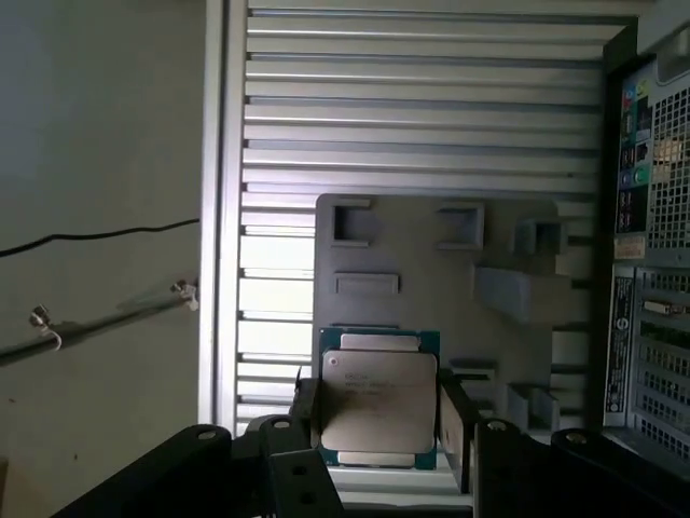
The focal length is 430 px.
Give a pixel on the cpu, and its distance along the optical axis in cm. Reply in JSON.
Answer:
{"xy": [378, 393], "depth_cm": 15.8}

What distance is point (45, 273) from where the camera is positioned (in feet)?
4.105

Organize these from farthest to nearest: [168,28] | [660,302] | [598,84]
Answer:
[168,28] → [598,84] → [660,302]

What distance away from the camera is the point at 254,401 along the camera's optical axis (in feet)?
1.313

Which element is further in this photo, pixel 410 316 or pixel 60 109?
pixel 60 109

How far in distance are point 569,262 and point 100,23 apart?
141.8cm

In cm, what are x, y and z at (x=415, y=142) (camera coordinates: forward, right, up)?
(38.9, 6.3, 11.1)

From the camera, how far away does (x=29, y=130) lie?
1236 mm

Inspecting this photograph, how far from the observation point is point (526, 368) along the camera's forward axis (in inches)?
15.27

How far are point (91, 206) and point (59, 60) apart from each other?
43.2 cm

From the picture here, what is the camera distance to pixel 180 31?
120.9cm

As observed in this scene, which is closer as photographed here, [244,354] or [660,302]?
[660,302]

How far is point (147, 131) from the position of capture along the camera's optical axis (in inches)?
48.34

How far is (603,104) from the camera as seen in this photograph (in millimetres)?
366

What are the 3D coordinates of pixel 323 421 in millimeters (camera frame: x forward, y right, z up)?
(158, -8, -58)

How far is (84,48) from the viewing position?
4.016 ft

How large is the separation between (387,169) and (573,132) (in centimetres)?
17.2
